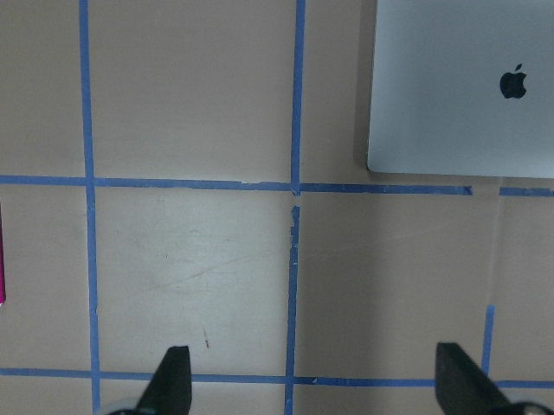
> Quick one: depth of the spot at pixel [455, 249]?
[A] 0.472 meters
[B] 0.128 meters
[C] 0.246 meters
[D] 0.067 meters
A
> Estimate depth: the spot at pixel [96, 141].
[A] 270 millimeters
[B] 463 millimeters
B
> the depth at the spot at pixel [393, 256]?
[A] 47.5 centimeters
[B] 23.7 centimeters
A
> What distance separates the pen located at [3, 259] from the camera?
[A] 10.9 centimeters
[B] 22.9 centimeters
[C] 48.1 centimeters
C
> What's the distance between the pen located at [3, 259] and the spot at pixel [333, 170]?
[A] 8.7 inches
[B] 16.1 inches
B
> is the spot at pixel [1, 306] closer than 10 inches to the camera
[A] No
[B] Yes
A
